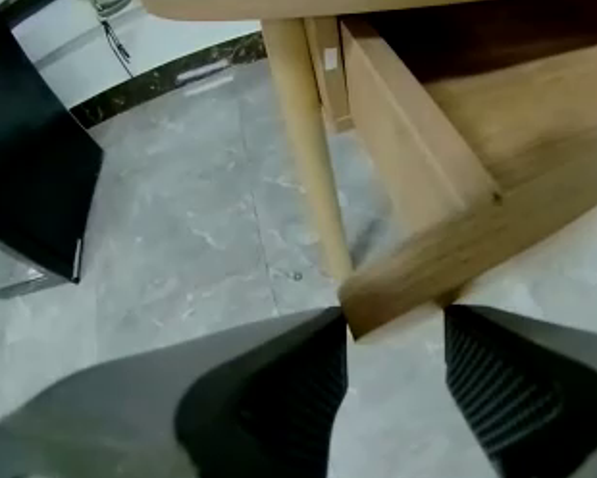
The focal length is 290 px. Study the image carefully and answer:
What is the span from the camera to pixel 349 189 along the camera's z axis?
562mm

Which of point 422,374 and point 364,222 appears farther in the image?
point 364,222

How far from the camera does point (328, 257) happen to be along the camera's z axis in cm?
42.2

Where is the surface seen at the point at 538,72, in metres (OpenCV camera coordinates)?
(0.198, -0.133, 0.159)

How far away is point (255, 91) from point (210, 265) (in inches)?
19.58

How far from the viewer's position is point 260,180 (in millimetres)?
629

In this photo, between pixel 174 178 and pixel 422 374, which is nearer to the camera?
pixel 422 374

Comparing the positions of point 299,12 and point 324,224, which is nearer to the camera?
point 299,12

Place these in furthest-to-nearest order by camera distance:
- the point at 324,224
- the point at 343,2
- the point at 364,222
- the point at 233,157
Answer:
the point at 233,157 → the point at 364,222 → the point at 324,224 → the point at 343,2

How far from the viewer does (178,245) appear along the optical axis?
61.4 centimetres

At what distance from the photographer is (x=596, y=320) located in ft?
1.112

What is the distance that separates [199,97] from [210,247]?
0.509m

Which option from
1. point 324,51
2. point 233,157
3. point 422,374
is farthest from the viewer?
point 233,157

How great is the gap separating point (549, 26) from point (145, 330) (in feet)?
2.548

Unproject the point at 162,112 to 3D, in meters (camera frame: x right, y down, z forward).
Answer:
(-0.432, -0.356, 0.834)

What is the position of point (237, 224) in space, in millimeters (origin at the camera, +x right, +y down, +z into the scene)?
(-120, -26, 597)

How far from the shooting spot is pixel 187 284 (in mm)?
575

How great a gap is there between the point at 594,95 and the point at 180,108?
954 mm

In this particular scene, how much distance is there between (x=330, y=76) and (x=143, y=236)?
60.6 cm

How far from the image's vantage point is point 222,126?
2.419 ft

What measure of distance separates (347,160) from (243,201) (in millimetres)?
232

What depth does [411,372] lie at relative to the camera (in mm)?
421

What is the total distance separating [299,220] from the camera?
0.566 m
